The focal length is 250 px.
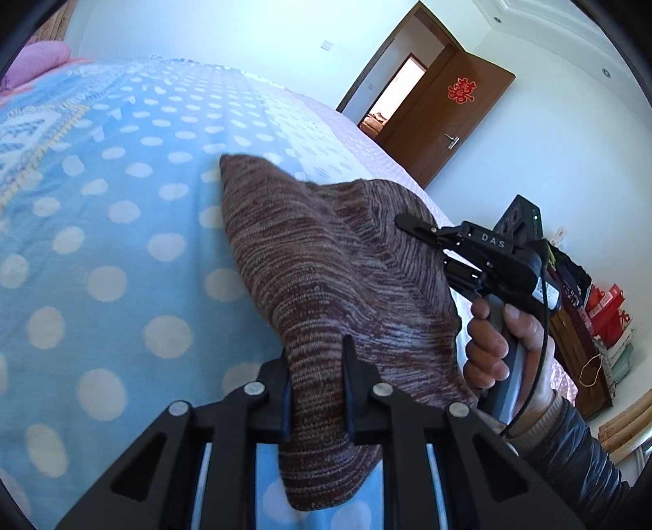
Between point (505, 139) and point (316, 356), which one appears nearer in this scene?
point (316, 356)

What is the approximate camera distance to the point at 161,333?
4.45 inches

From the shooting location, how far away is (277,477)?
93 millimetres

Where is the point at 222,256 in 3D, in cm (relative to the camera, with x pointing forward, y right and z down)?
(17.2, -7.6, -0.7)

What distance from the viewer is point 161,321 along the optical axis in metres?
0.117

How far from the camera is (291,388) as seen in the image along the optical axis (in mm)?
83

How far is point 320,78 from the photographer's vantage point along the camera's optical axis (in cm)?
176.7

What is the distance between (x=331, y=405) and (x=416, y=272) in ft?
0.524

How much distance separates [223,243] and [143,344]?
100mm

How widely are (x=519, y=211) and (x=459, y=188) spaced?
6.170 ft

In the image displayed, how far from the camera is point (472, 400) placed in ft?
0.531

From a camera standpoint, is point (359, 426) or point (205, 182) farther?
point (205, 182)

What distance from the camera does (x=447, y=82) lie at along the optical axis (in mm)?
1664

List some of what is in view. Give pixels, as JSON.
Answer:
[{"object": "brown-striped knitted garment", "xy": [326, 261]}]

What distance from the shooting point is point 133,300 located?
0.113 m

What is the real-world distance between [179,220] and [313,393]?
0.539ft

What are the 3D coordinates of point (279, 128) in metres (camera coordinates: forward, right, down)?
(0.450, -0.092, -0.279)

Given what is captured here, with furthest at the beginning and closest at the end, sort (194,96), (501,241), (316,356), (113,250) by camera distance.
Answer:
(194,96), (501,241), (113,250), (316,356)
